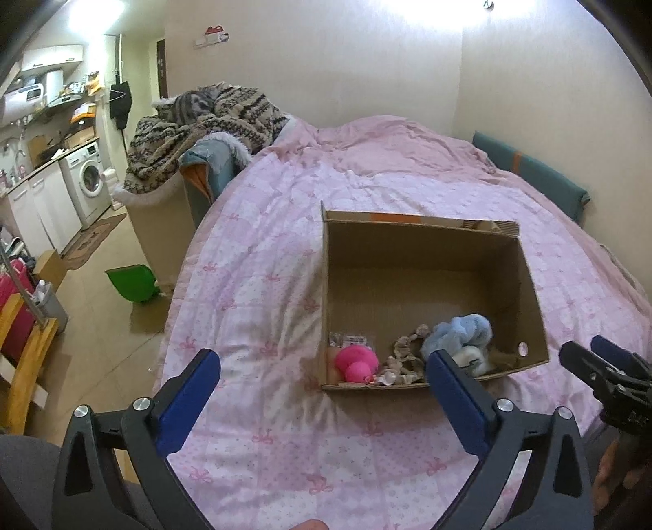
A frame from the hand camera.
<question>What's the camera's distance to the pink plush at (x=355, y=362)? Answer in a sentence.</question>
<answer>The pink plush at (x=355, y=362) lies at roughly 26.4 centimetres from the camera.</answer>
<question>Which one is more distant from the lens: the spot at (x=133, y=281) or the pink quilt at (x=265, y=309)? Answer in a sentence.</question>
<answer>Checking the spot at (x=133, y=281) against the pink quilt at (x=265, y=309), the farther from the camera turns out to be the spot at (x=133, y=281).</answer>
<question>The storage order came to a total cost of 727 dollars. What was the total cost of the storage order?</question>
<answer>727 dollars</answer>
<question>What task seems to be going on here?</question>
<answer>Sorting soft toys with a gripper</answer>
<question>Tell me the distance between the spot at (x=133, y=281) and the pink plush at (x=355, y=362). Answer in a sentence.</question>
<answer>The Euclidean distance from the spot at (x=133, y=281) to the pink plush at (x=355, y=362) measures 106.7 centimetres.</answer>
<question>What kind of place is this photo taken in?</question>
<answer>It is a small home living space with a bed in front and a kitchen area behind.</answer>
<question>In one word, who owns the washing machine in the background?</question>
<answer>Unknown</answer>
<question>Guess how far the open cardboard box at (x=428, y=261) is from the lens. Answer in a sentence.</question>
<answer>In this image, the depth of the open cardboard box at (x=428, y=261) is roughly 35.2 centimetres.</answer>
